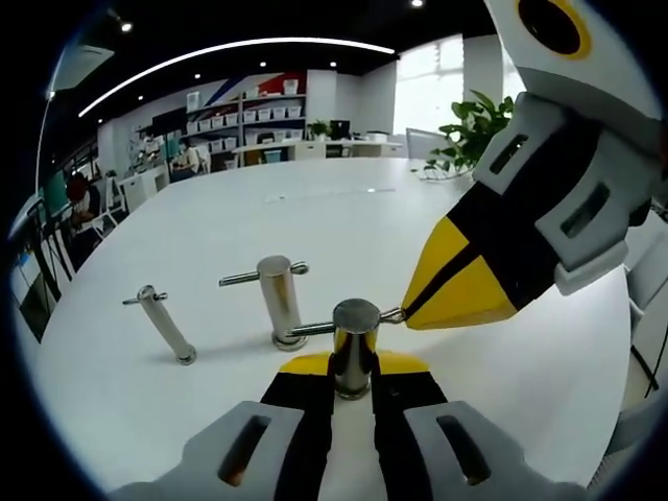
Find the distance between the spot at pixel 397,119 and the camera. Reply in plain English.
Looks like 3.579 m.
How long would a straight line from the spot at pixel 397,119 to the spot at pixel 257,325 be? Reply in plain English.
Close to 4.444 m.
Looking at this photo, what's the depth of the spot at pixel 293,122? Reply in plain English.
Depth: 4.120 m.
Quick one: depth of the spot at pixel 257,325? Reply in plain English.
Close to 0.156 m.
